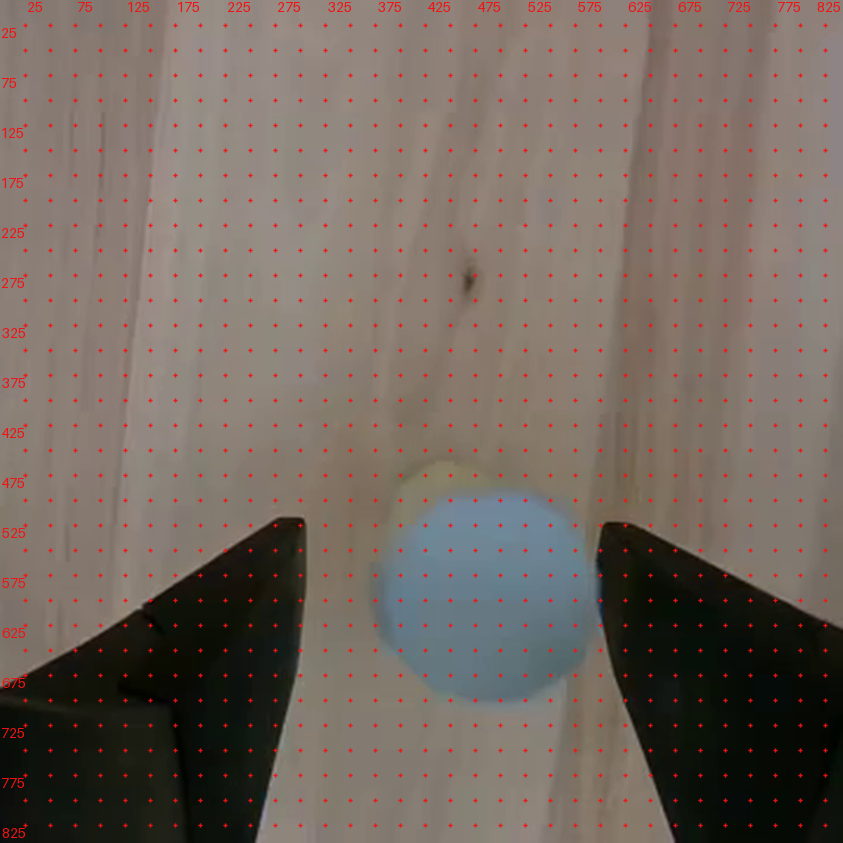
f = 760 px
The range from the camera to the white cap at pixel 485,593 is 9.5 centimetres.
